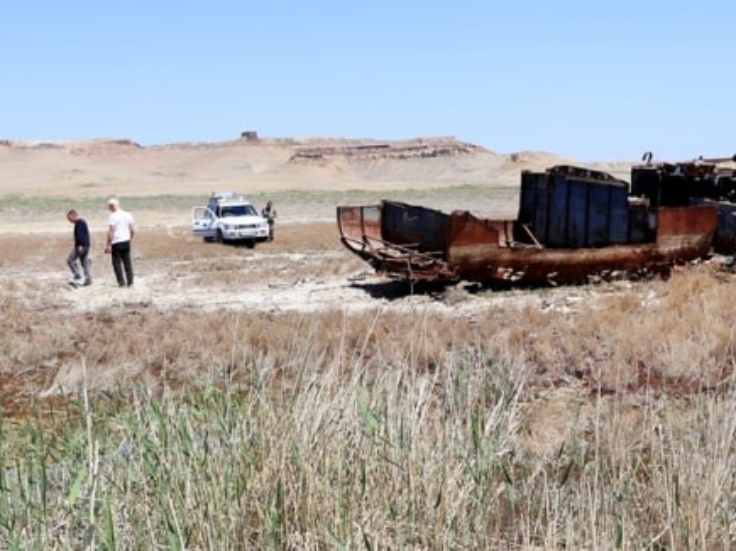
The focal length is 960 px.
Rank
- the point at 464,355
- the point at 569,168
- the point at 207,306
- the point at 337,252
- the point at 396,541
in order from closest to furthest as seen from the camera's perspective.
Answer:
the point at 396,541 < the point at 464,355 < the point at 207,306 < the point at 569,168 < the point at 337,252

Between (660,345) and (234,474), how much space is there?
22.6 feet

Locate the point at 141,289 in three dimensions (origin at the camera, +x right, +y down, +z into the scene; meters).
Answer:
(-4.19, 0.27, 17.73)

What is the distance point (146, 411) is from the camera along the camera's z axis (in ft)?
17.6

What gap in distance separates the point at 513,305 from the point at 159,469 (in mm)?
9729

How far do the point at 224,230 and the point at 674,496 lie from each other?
85.0 ft

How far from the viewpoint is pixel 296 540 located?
461 centimetres

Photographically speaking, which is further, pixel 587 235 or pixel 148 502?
pixel 587 235

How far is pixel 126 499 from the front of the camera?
474 cm

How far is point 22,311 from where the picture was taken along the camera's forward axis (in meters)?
14.4

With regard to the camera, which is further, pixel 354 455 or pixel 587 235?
pixel 587 235

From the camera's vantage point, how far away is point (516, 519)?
5.43 meters

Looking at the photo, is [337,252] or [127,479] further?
[337,252]

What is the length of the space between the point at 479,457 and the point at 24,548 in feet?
7.59

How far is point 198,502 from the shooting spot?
4594 mm

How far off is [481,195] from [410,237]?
60354 mm

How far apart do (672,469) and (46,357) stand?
8.52 metres

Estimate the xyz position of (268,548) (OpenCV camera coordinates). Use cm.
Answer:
(-46, 127, 445)

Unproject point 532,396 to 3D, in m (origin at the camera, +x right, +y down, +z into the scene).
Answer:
(1.53, 1.13, 8.88)

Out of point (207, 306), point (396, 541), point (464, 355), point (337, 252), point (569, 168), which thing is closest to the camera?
point (396, 541)

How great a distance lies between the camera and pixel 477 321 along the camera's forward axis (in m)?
12.7

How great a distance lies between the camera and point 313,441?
16.4ft

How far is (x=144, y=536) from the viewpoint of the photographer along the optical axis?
14.9ft
